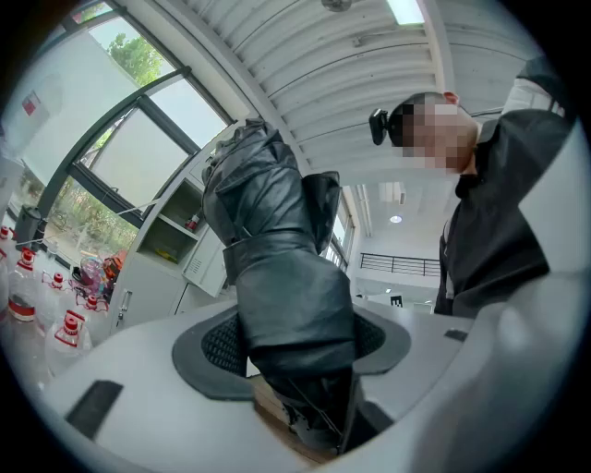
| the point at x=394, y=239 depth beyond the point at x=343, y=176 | 3.11m |
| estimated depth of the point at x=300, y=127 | 1.64m |
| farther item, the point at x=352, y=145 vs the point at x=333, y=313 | The point at x=352, y=145 |
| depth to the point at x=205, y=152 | 0.64m |
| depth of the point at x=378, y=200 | 4.60m |
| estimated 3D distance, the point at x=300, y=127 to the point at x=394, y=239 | 5.66m |
